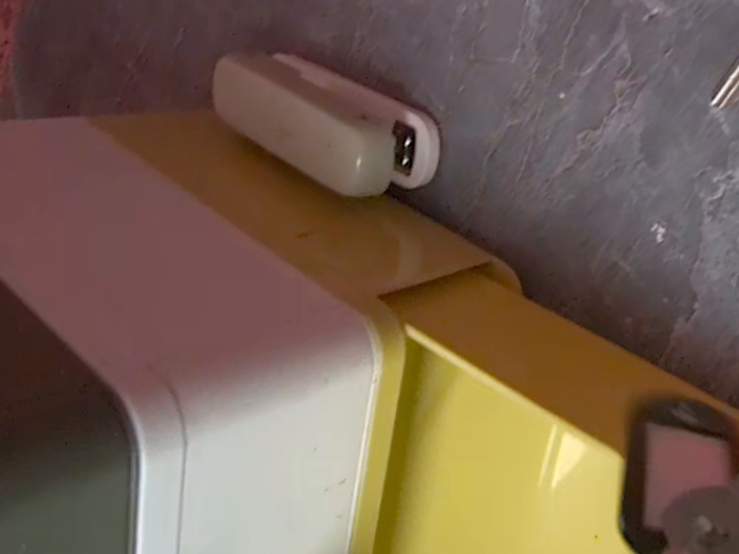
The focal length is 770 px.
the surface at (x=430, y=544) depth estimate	14 in
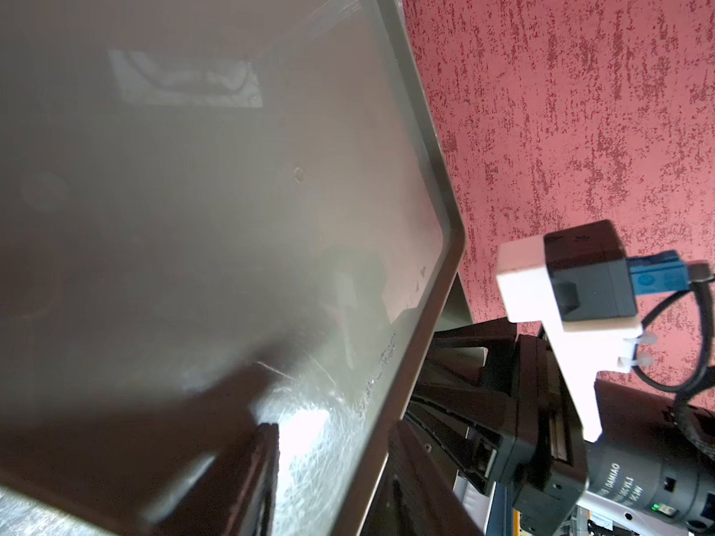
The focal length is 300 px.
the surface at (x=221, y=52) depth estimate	3 in
